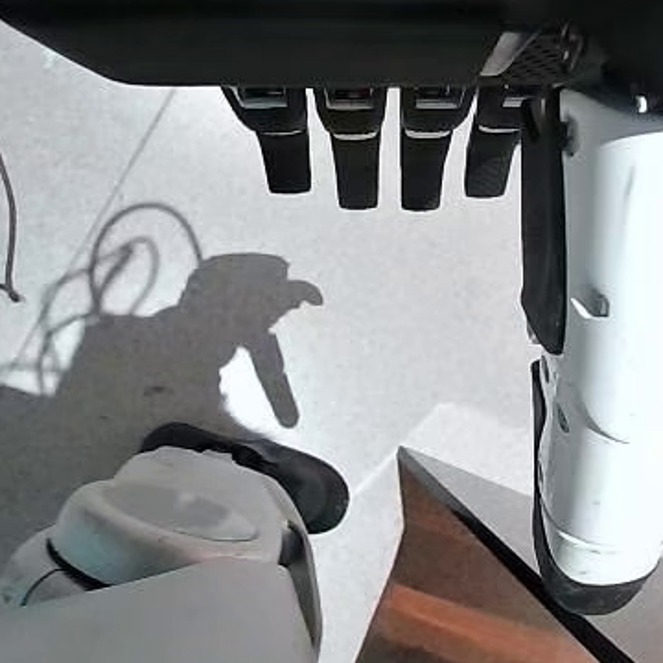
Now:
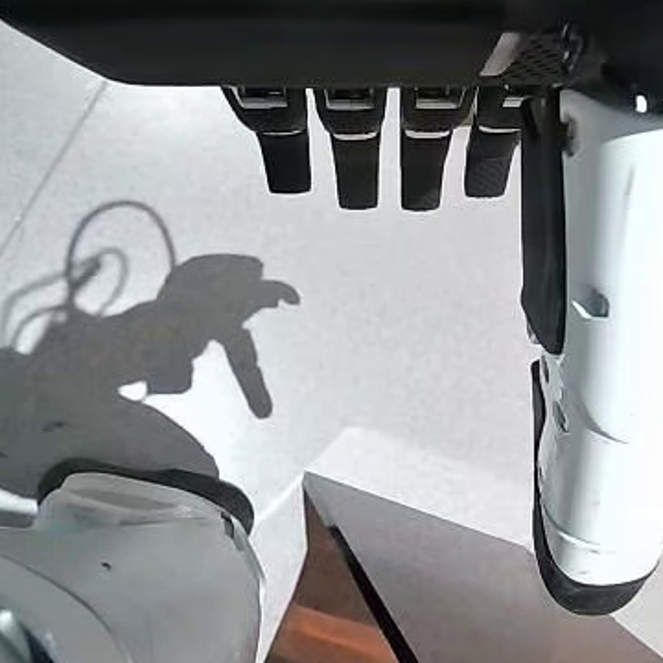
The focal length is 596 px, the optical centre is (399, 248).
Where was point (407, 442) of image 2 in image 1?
[501, 420]
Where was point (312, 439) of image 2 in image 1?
[405, 413]
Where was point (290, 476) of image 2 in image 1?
[384, 449]
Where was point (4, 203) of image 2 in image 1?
[102, 168]
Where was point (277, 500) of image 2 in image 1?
[371, 473]
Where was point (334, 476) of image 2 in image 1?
[429, 451]
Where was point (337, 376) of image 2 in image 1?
[429, 350]
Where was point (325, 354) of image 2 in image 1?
[416, 327]
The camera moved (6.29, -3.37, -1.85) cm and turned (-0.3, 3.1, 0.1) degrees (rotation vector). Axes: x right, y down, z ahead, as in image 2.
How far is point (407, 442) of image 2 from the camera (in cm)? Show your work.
Match in image 1: (501, 420)
Lens distortion: small
Without the rotation = (501, 420) rotated by (0.3, -3.1, -0.1) degrees = (468, 415)
Shift in x = 468 − 407 = 61 px
Pixels from centre = 468 − 399 = 69 px
Depth = (focal length × move right − pixels from centre × move ahead) ÷ shift = (596 × 6.29 − 69 × (-1.85)) ÷ 61 = (3748.84 − (-127.65)) ÷ 61 = 3876.49 ÷ 61 = 63.5 cm
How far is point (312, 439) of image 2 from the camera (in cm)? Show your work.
Match in image 1: (405, 413)
Lens distortion: small
Without the rotation = (405, 413) rotated by (0.3, -3.1, -0.1) degrees = (373, 410)
Shift in x = 373 − 312 = 61 px
Pixels from centre = 373 − 399 = -26 px
Depth = (focal length × move right − pixels from centre × move ahead) ÷ shift = (596 × 6.29 − (-26) × (-1.85)) ÷ 61 = (3748.84 − 48.1) ÷ 61 = 3700.74 ÷ 61 = 60.7 cm
